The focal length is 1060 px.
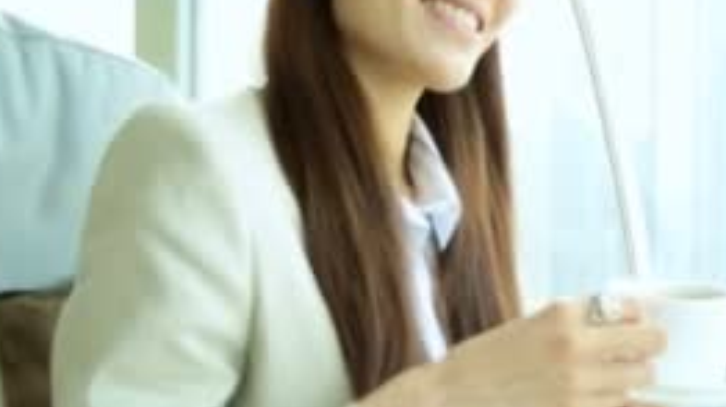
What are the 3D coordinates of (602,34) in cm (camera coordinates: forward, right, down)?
(113, 26, -18)

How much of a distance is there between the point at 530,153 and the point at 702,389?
0.83 metres

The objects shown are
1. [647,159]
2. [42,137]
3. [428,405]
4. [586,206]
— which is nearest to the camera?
[428,405]

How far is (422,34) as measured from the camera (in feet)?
2.61

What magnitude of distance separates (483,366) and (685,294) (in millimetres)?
153

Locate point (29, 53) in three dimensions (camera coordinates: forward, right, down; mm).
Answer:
(843, -242, -109)

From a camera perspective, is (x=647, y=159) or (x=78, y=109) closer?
(x=78, y=109)

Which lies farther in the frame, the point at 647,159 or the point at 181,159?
the point at 647,159

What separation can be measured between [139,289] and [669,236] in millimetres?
1371

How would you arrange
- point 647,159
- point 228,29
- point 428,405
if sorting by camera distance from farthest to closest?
point 647,159, point 228,29, point 428,405

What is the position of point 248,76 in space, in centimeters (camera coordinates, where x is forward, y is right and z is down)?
(100, -10, -11)

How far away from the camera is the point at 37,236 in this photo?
81cm

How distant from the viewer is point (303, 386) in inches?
26.0

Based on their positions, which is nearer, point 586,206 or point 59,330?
point 59,330

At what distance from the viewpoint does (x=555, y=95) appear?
4.66 feet

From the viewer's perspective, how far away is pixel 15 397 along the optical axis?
647mm

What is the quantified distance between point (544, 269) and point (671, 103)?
0.51 meters

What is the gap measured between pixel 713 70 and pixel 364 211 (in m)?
1.26

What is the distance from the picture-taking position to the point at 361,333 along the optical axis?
2.23 feet

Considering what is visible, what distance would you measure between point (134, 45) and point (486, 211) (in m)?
0.38

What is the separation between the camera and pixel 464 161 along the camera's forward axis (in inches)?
36.5

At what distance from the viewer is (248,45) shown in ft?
3.39

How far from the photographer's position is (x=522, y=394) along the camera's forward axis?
2.01 ft
